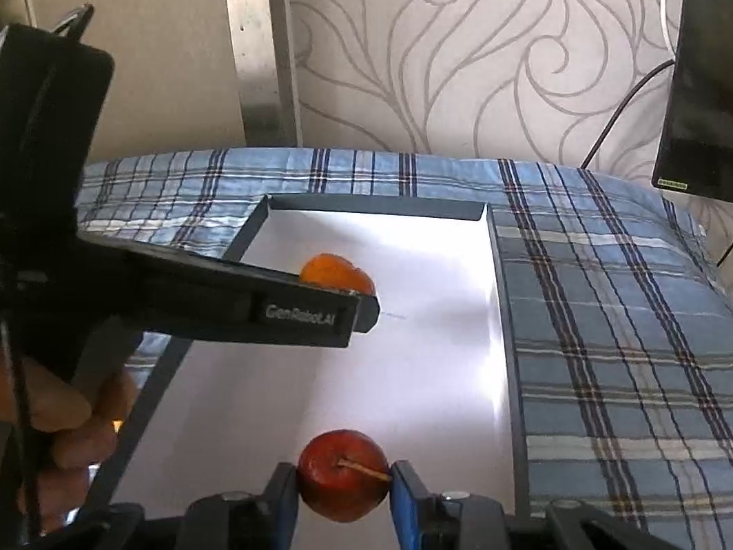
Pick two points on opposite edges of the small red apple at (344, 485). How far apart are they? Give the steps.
Real span ≈ 2.4 cm
Opposite edges: (341, 429), (346, 521)
Apparent span = sqrt((346 - 341)^2 + (521 - 429)^2) = 92 px
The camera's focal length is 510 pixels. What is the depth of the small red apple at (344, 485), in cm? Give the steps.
Distance from the camera = focal length * real span / apparent span = 510 * 2.4 / 92 = 13.3 cm
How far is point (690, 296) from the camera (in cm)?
32.9
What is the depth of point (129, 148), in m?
0.61
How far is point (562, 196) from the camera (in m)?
0.43
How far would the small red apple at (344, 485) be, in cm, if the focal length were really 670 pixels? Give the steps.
Distance from the camera = focal length * real span / apparent span = 670 * 2.4 / 92 = 17.5 cm
